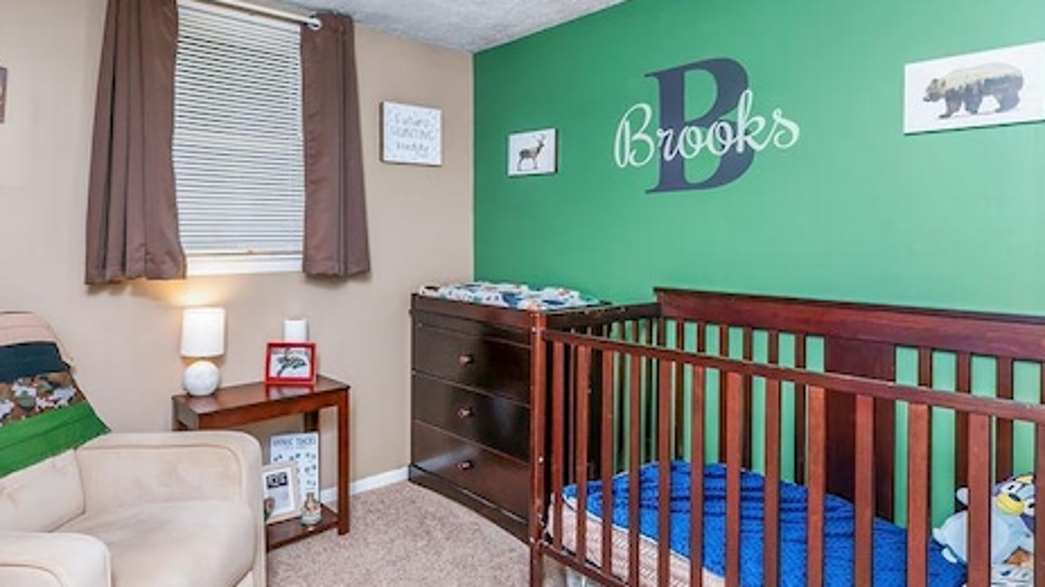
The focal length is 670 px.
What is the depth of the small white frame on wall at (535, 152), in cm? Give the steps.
Edges: (507, 152), (557, 152)
Physical size ≈ 24.7 cm
Size in the image = 557 − 507 = 50 px
Distance = focal length × physical size / size in the image = 670 × 24.7 / 50 = 331.0 cm
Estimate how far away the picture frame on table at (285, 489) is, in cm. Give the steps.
Edges: (280, 462), (283, 521)
Physical size ≈ 26.0 cm
Size in the image = √((283 − 280)² + (521 − 462)²) = 59 px
Distance = focal length × physical size / size in the image = 670 × 26.0 / 59 = 295.3 cm
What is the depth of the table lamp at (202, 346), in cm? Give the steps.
Edges: (202, 307), (202, 397)
Physical size ≈ 35.7 cm
Size in the image = 397 − 307 = 90 px
Distance = focal length × physical size / size in the image = 670 × 35.7 / 90 = 265.8 cm
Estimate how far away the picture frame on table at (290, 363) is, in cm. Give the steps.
Edges: (264, 363), (317, 363)
Physical size ≈ 22.7 cm
Size in the image = 317 − 264 = 53 px
Distance = focal length × physical size / size in the image = 670 × 22.7 / 53 = 287.0 cm
